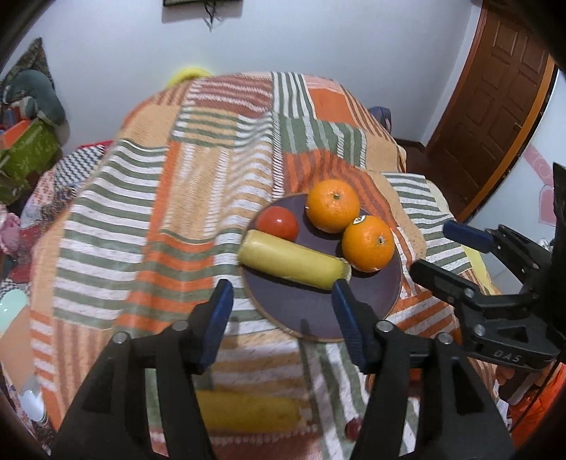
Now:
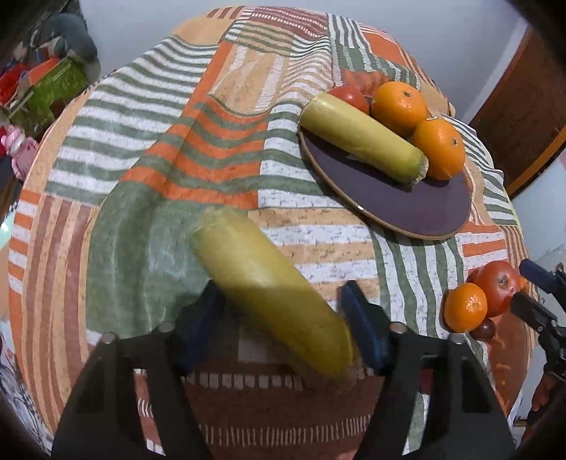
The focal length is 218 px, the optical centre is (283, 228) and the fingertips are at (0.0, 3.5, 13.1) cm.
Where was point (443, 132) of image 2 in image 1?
[368, 236]
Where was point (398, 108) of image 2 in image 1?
[328, 214]
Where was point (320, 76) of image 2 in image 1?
[259, 182]
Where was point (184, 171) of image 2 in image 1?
[161, 309]
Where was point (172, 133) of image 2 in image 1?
[143, 279]
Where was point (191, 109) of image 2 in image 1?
[151, 251]
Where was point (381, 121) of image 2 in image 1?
[314, 227]
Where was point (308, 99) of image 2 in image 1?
[247, 218]
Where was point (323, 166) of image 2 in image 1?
[259, 298]
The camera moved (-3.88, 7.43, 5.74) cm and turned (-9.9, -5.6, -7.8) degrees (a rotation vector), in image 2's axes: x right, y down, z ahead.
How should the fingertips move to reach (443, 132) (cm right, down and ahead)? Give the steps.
Match in image 1: (368, 236)
Lens distortion: too large to triangulate
Depth ≈ 14.7 cm
Right of the camera ≈ 14.8 cm
Down from the camera ≈ -8.9 cm
Offset = (right, down, depth) - fingertips = (14.8, -8.9, 14.7) - (0.0, 3.5, 13.1) = (14.8, -12.4, 1.6) cm
Would the fingertips close on that exact spot? no
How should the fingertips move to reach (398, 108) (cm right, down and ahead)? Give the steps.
Match in image 1: (328, 214)
Lens distortion: too large to triangulate
Depth ≈ 17.3 cm
Right of the camera ≈ 11.7 cm
Down from the camera ≈ -12.1 cm
Offset = (right, down, depth) - fingertips = (11.7, -12.1, 17.3) - (0.0, 3.5, 13.1) = (11.7, -15.6, 4.2) cm
Would the fingertips close on that exact spot? no
